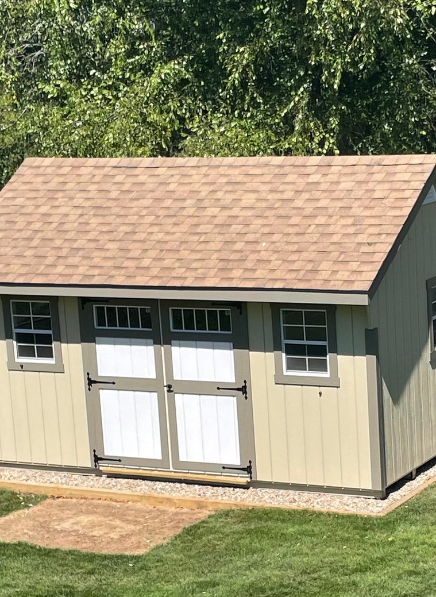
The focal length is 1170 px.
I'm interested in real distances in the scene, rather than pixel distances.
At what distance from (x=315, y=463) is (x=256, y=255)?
2451mm

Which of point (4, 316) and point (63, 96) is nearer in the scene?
point (4, 316)

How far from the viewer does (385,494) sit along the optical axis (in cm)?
1302

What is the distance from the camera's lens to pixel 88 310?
14126 millimetres

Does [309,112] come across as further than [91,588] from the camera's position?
Yes

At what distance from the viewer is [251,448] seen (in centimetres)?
1365

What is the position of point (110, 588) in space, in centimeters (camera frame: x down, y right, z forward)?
(267, -100, 1086)

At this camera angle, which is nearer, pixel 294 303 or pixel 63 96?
pixel 294 303

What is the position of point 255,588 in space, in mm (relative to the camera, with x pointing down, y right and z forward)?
(2601, 335, 10527)

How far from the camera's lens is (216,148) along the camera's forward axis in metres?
18.5

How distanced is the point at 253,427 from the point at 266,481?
0.65 meters

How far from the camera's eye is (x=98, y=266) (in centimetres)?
1396

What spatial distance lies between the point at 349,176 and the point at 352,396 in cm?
277

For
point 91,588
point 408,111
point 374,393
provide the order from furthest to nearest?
point 408,111 > point 374,393 > point 91,588

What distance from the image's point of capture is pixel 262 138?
18.6 meters

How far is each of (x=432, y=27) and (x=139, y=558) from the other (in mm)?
12375

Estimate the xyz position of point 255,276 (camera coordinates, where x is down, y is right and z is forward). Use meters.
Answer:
(-0.25, 0.42, 13.02)

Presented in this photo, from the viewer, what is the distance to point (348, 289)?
40.6ft

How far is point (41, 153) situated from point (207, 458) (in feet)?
25.5

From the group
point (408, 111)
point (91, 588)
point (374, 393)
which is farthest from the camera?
point (408, 111)

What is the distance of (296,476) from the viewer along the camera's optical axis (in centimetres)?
1345

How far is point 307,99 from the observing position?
19.3 metres

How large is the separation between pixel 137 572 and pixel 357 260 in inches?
160
